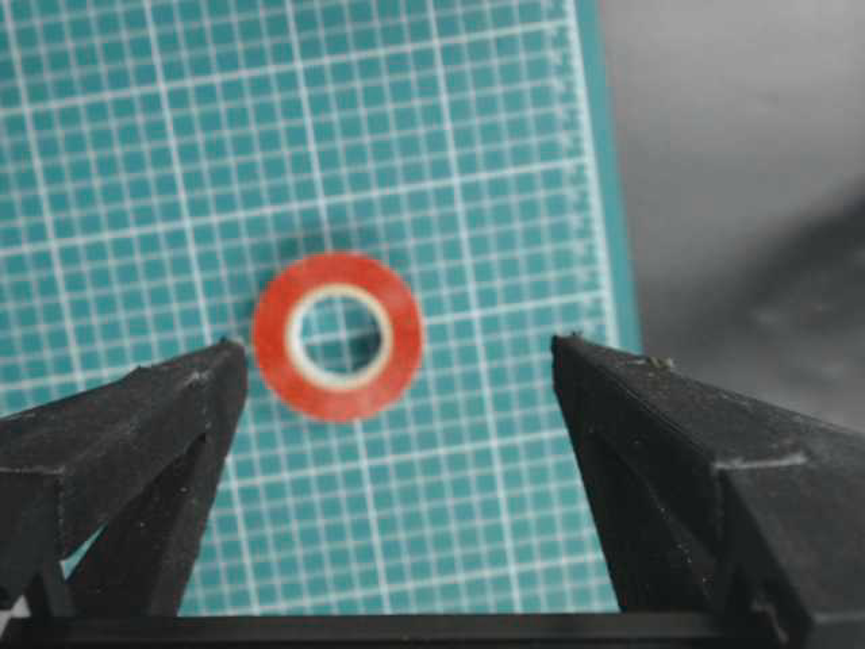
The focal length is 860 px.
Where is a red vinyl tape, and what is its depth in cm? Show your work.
Position in the image: (326, 395)
Edges: (253, 336), (422, 336)
Size in the image = 422 - 253 = 169 px
Actual size ≈ 6.0 cm
Distance from the camera = focal length · actual size / size in the image = 860 · 6.0 / 169 = 30.5 cm
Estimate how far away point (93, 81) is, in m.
0.317
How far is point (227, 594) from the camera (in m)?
0.334
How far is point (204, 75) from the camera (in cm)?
31.6
